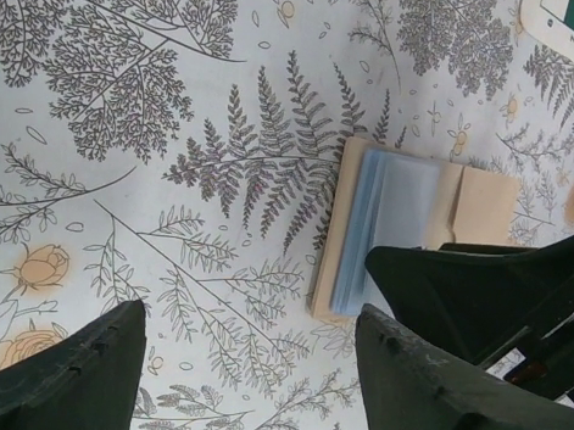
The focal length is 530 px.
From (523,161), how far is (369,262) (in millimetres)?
214

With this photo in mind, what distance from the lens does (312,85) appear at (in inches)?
10.65

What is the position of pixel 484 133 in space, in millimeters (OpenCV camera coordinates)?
(136, -56, 374)

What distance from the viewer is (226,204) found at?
251 millimetres

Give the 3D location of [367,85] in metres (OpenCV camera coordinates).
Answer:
(0.044, -0.070, 0.295)

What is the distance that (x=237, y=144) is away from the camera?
0.249 meters

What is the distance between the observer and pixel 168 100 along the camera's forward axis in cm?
22.4

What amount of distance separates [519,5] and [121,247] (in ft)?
1.024

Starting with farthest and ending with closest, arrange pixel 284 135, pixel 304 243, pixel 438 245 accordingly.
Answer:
pixel 438 245 > pixel 304 243 > pixel 284 135

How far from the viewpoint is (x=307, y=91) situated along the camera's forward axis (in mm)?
270

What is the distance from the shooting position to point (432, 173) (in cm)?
33.7

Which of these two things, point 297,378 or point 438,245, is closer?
point 297,378

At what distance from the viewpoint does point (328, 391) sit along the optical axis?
32.5 cm

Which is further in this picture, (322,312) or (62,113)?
(322,312)

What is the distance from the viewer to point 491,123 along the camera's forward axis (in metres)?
0.377

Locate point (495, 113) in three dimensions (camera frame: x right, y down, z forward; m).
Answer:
(0.144, -0.070, 0.377)

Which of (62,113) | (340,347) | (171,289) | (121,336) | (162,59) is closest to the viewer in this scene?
(121,336)

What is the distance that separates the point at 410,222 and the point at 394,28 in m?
0.115

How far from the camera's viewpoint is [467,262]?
0.224 meters

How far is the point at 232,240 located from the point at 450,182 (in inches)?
6.71

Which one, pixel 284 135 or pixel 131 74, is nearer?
pixel 131 74

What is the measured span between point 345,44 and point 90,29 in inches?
5.25

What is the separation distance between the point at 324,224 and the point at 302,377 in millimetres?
92
